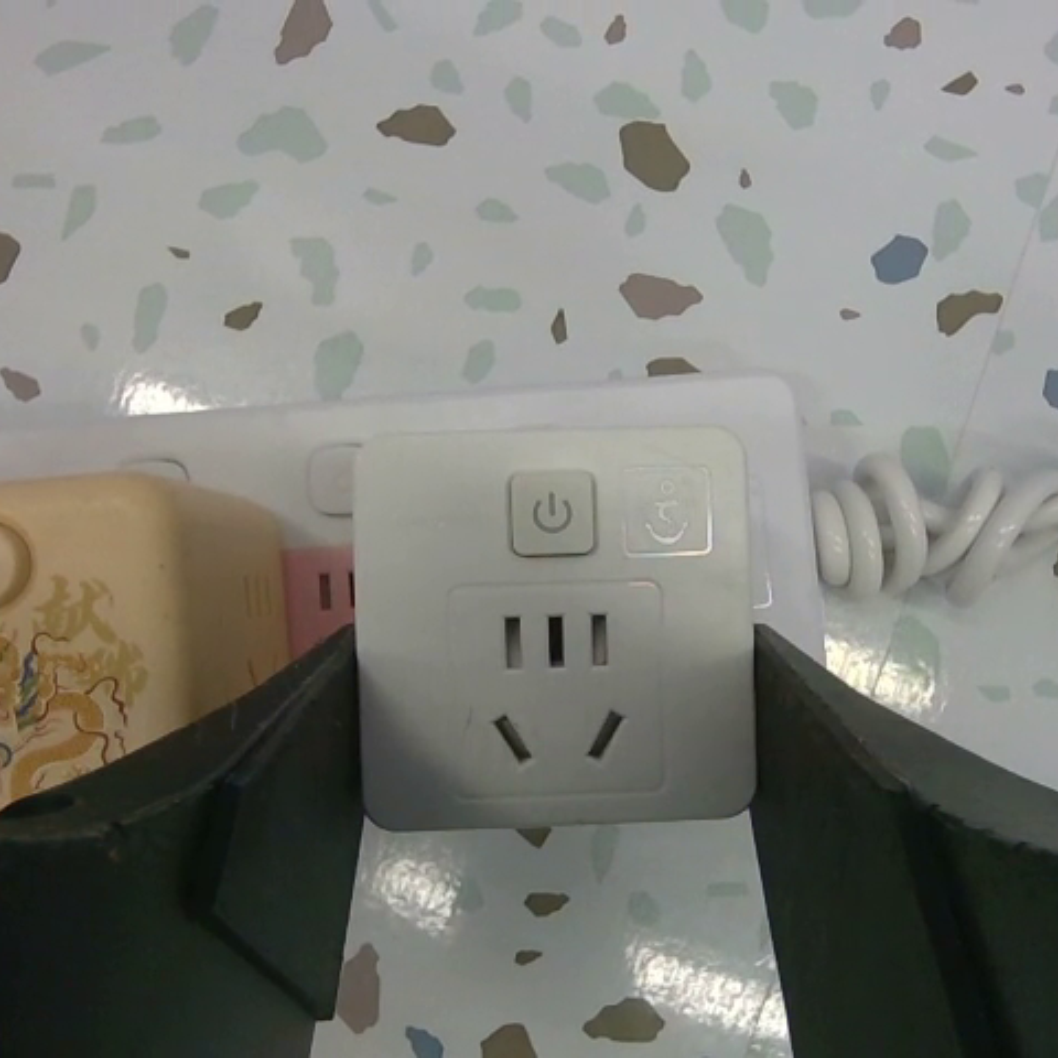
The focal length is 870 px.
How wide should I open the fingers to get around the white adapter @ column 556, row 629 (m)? 0.057 meters
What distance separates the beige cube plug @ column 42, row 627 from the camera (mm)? 126 millimeters
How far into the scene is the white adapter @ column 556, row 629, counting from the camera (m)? 0.126 meters
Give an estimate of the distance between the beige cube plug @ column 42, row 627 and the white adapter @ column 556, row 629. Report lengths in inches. 3.0 inches
